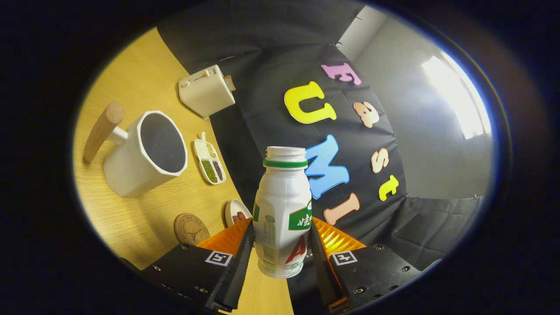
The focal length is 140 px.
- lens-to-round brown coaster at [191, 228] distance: 23 cm
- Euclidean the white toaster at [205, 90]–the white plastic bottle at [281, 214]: 61 cm
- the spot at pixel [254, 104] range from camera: 84 cm
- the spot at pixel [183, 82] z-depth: 41 cm
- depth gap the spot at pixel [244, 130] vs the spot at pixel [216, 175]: 33 cm
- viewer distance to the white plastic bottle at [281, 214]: 10 cm
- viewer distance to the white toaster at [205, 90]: 46 cm
